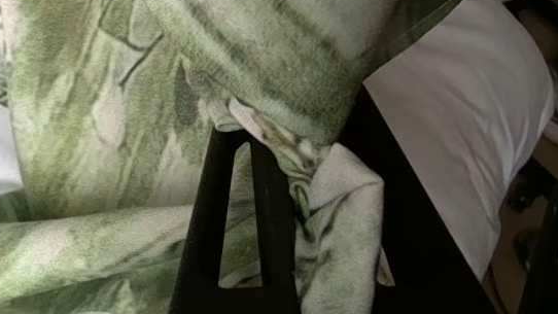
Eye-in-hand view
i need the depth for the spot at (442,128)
516 millimeters
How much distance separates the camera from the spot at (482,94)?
559 millimeters
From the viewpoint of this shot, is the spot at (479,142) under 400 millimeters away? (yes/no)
no
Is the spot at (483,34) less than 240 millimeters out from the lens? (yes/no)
no
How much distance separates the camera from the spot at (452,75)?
546 millimeters
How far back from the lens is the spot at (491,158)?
547 millimeters
